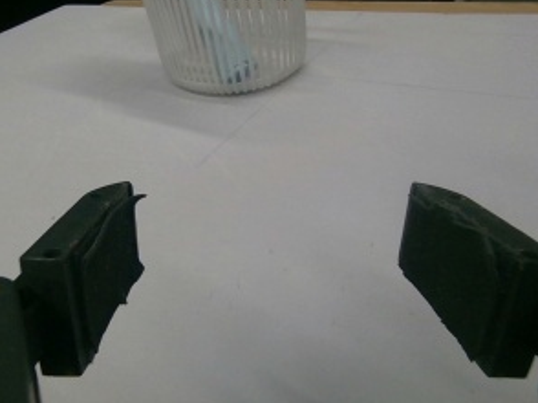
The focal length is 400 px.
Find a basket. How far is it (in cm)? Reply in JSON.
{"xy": [227, 21], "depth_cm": 27.4}
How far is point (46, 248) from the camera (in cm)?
6.8
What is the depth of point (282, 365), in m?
0.14
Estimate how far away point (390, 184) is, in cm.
20.7
